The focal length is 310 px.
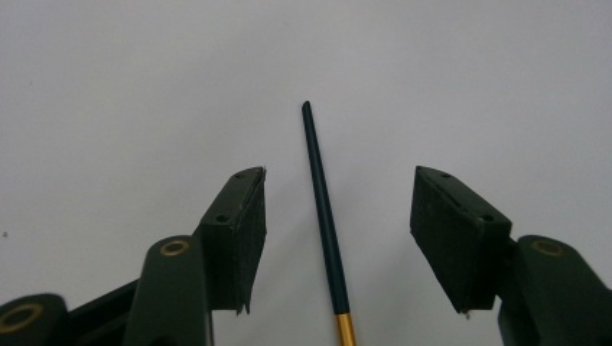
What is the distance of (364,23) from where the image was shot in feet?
0.633

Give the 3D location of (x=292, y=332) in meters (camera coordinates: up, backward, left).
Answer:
(-0.074, -0.144, 0.007)

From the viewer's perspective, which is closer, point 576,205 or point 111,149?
point 576,205

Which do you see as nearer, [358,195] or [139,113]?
[358,195]

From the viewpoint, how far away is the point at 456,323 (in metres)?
0.141

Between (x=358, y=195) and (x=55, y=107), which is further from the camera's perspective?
(x=55, y=107)

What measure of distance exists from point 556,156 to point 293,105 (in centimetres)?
14.2

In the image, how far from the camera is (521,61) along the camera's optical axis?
0.180 meters

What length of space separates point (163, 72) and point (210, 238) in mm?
157

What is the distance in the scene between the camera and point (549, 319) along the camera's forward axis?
0.051m

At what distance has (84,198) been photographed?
0.169 meters

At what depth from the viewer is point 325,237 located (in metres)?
0.154

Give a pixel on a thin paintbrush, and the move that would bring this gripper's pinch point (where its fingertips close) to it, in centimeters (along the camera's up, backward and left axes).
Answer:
[322,216], offset (-1.4, -4.3, 0.1)

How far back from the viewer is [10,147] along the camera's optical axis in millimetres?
181

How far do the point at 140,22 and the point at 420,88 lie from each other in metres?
0.182

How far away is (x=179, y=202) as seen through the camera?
0.543ft

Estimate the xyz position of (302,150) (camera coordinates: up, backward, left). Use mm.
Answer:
(12, -170, 2)

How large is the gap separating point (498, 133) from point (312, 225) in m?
0.112
